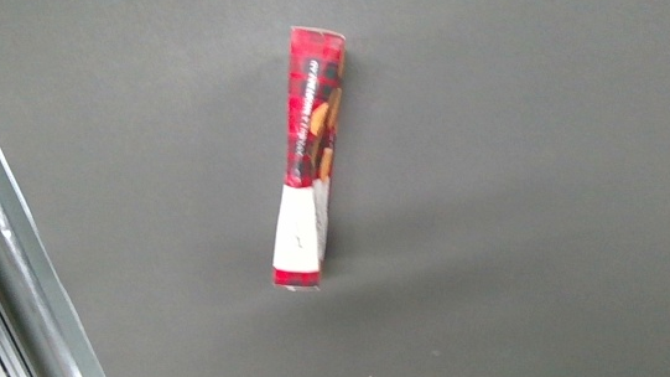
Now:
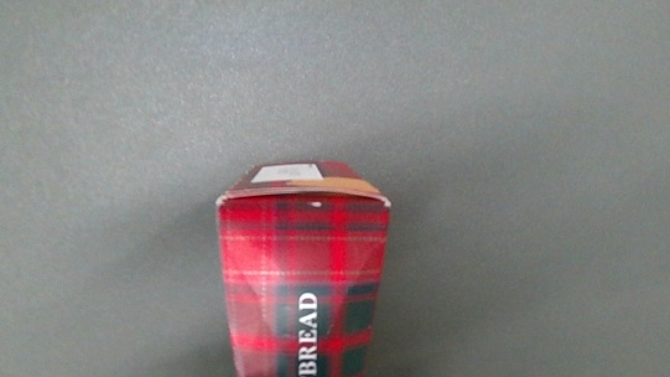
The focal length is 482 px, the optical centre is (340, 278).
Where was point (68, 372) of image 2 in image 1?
[202, 125]
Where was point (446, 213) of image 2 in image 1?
[387, 78]
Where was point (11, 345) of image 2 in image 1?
[180, 107]
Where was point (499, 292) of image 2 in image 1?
[409, 125]
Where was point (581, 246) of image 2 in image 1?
[454, 108]
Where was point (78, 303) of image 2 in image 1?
[213, 92]
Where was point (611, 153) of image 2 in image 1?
[472, 61]
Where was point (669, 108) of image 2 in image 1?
[503, 43]
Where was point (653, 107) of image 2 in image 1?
[495, 41]
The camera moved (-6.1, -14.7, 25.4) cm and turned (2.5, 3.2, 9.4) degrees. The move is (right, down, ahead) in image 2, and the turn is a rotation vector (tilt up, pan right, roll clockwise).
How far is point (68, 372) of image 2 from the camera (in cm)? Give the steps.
Match in image 1: (202, 125)
Lens distortion: small
Corrected for the turn = (202, 125) rotated by (-2.5, -3.2, -9.4) degrees = (153, 172)
Disparity in y = 172 - 372 = -200 px
Pixels from centre = 172 - 278 = -106 px
Depth = (focal length * move down - pixels from centre * move ahead) / disparity = (482 * (-14.7) - (-106) * 25.4) / (-200) = (-7085.4 - (-2692.4)) / (-200) = -4393 / (-200) = 22.0 cm
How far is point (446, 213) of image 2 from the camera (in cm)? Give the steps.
Match in image 1: (387, 78)
Lens distortion: small
Corrected for the turn = (387, 78) rotated by (-2.5, -3.2, -9.4) degrees = (329, 100)
Disparity in x = 329 - 446 = -117 px
Pixels from centre = 329 - 340 = -11 px
Depth = (focal length * move right - pixels from centre * move ahead) / disparity = (482 * (-6.1) - (-11) * 25.4) / (-117) = (-2940.2 - (-279.4)) / (-117) = -2660.8 / (-117) = 22.7 cm
